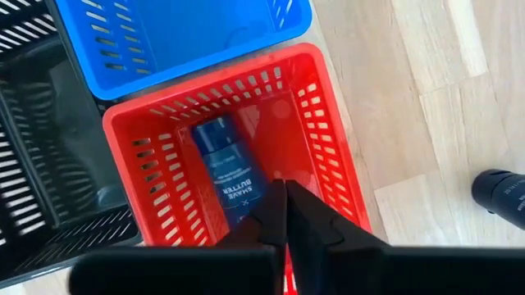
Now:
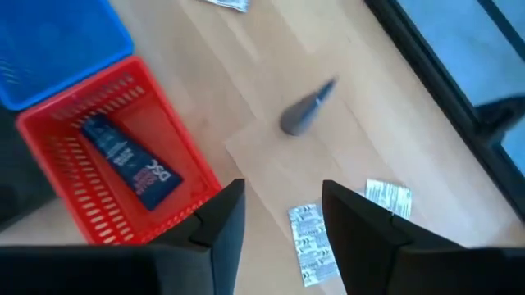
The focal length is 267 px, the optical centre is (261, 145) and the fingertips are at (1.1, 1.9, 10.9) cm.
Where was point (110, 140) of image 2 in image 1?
[228, 161]
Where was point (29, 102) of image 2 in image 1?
[127, 90]
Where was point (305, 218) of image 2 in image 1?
out of view
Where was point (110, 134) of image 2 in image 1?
[231, 154]
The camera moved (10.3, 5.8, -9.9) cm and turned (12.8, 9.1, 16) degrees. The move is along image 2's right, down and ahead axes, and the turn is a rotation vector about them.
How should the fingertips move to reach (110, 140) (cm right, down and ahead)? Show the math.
Same point in image 1: (228, 161)
Lens distortion: small
Corrected for the turn = (228, 161) rotated by (-12.8, -9.1, -16) degrees = (197, 239)
Shift in y = 239 − 140 = 99 px
Pixels from centre = 239 − 145 = 94 px
Depth = (focal length × move down − pixels from centre × move ahead) ÷ shift = (267 × 5.8 − 94 × (-9.9)) ÷ 99 = (1548.6 − (-930.6)) ÷ 99 = 2479.2 ÷ 99 = 25.0 cm
Right of the camera = (x − centre x) × depth ÷ focal length = (110 − 261) × 25.0 ÷ 267 = -14.1 cm
Down from the camera = (y − centre y) × depth ÷ focal length = (140 − 145) × 25.0 ÷ 267 = -0.5 cm
From the fingertips = (right, down, depth) − fingertips = (-14.1, -0.5, 25.0) − (1.1, 1.9, 10.9) = (-15.2, -2.4, 14.1) cm
Between the fingers? no
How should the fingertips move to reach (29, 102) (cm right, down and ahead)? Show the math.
Same point in image 1: (127, 90)
Lens distortion: small
Corrected for the turn = (127, 90) rotated by (-12.8, -9.1, -16) degrees = (67, 196)
Shift in y = 196 − 102 = 94 px
Pixels from centre = 196 − 145 = 51 px
Depth = (focal length × move down − pixels from centre × move ahead) ÷ shift = (267 × 5.8 − 51 × (-9.9)) ÷ 94 = (1548.6 − (-504.9)) ÷ 94 = 2053.5 ÷ 94 = 21.8 cm
Right of the camera ≈ -19.1 cm
Down from the camera ≈ -3.6 cm
From the fingertips = (right, down, depth) − fingertips = (-19.1, -3.6, 21.8) − (1.1, 1.9, 10.9) = (-20.2, -5.5, 10.9) cm
Between the fingers? no
